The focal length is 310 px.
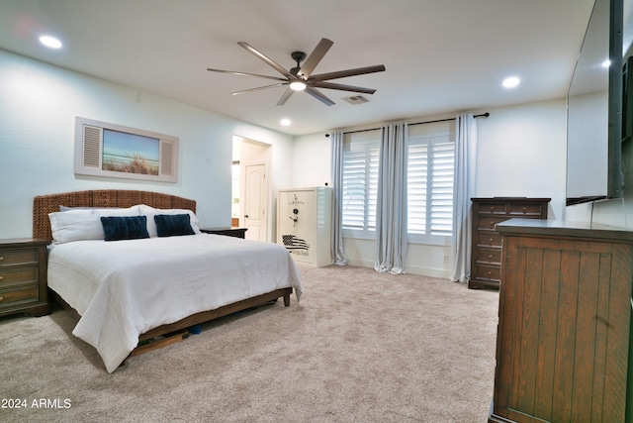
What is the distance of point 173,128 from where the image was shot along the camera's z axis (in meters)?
4.62

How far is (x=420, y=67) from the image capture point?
338cm

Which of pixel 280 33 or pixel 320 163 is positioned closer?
pixel 280 33

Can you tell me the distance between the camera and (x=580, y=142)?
6.84ft

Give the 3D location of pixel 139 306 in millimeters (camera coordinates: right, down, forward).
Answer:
(-1233, 663, 2160)

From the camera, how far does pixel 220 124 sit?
17.2 feet

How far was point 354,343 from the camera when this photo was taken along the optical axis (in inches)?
99.2

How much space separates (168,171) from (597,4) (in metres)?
4.73

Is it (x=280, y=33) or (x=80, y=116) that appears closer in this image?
(x=280, y=33)

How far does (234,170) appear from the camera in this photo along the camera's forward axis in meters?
8.57

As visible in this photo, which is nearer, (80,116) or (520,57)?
(520,57)

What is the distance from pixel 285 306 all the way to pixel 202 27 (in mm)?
2809

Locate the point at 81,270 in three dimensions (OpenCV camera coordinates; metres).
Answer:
(-1.83, 0.46, 2.41)

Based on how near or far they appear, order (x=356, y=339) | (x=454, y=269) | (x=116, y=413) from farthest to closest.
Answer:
(x=454, y=269) → (x=356, y=339) → (x=116, y=413)

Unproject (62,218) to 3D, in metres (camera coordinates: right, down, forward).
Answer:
(-2.71, 0.07, 3.30)

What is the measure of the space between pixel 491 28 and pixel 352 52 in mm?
1214

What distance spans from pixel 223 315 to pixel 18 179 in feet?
8.82

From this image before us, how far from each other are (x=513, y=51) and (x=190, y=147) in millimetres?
4325

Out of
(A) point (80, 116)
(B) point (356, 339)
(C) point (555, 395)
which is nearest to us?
(C) point (555, 395)

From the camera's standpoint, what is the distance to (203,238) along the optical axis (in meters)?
3.74

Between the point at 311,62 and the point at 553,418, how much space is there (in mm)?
2724

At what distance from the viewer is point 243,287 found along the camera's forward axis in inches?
114

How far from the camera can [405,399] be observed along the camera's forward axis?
1787 millimetres
